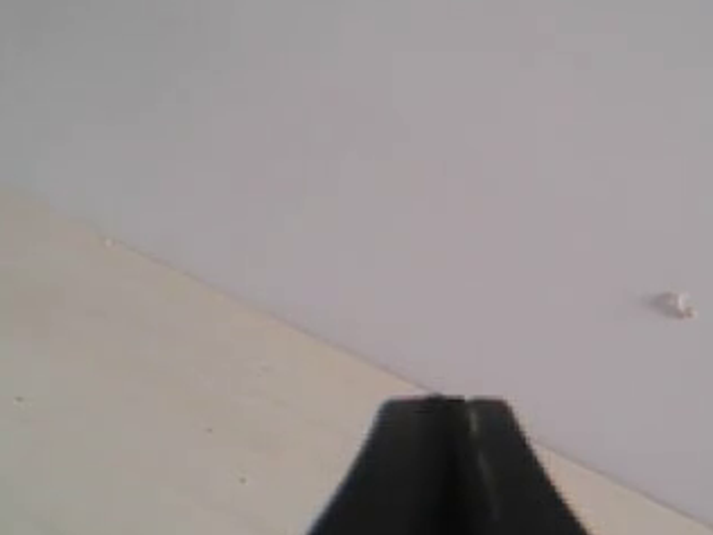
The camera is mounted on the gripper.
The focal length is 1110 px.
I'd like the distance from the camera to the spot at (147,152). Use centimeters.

71.2 centimeters

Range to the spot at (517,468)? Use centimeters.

10.0 centimeters

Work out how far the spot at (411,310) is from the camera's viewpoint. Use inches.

28.3 inches

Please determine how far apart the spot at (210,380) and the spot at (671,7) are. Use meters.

0.334 meters

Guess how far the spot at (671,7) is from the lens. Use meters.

0.606 meters

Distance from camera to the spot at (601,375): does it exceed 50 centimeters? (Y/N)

Y

